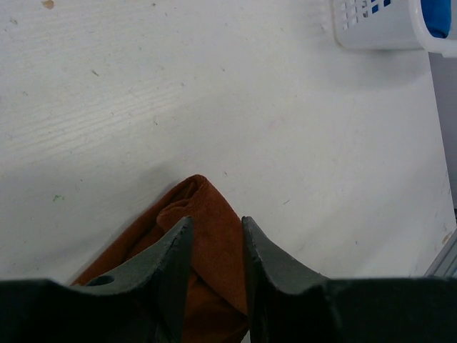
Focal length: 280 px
> Distance from the end of the fingers to the brown towel seen at 215,318, please. Tell me briefly.
roughly 130mm
> Would moving the gripper 500mm in its pointing direction leave it still before the blue towel seen at 433,18?
No.
> State whether the white perforated basket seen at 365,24 appears left or right of the gripper. Tell me briefly.
Right, I think.
